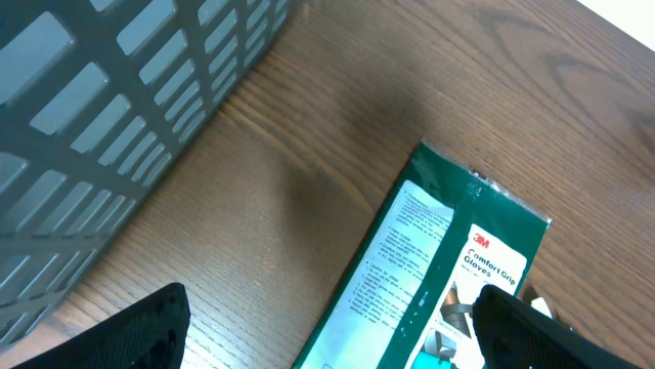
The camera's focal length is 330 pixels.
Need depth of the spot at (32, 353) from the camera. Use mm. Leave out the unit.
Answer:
225
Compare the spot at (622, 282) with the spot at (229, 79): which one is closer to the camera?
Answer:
spot at (229, 79)
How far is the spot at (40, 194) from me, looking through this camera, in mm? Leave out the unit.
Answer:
118
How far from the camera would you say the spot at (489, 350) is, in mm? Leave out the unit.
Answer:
87
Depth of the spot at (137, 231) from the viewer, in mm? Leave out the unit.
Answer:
252
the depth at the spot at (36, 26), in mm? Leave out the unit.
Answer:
81
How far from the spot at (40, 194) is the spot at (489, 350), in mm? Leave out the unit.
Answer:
155
